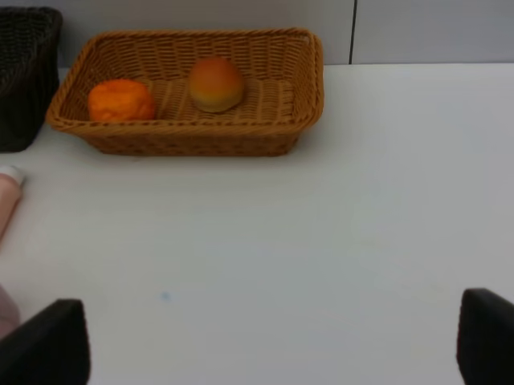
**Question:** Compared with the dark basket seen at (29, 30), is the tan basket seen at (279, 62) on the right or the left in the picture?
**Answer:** right

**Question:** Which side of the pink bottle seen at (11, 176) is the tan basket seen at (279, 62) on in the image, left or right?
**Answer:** right

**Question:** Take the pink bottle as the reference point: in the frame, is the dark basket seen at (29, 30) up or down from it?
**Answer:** up

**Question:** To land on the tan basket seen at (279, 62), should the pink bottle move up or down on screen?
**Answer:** up

